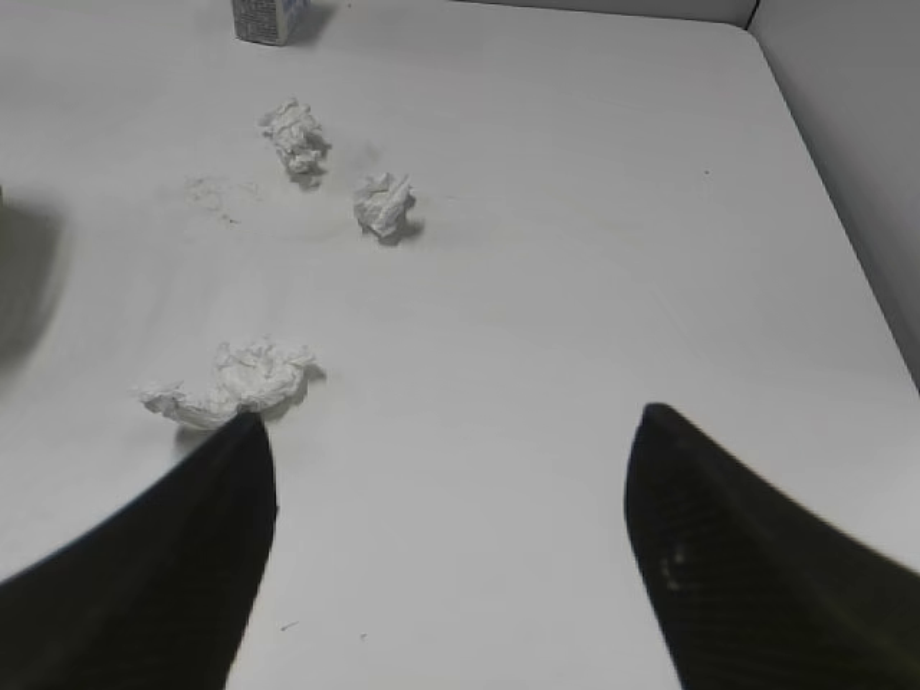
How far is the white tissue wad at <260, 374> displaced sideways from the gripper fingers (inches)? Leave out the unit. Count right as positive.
-3.8

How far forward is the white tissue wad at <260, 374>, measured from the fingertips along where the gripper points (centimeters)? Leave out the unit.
22.3

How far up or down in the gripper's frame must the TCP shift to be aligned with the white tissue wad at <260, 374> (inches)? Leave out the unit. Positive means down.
4.1

